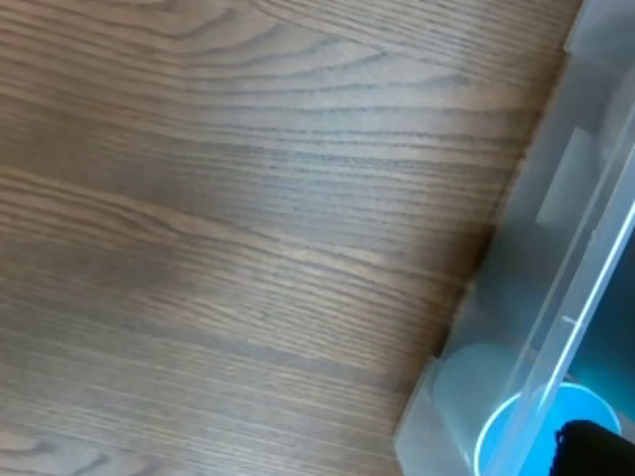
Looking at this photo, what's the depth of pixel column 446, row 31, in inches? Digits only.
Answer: 15.0
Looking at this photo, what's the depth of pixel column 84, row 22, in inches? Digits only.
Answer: 13.6
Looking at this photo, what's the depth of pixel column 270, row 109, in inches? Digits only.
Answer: 14.6
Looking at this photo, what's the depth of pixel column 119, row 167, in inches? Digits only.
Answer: 14.3
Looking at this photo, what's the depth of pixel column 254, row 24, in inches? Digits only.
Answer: 14.3
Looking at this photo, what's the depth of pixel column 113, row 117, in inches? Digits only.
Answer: 14.1
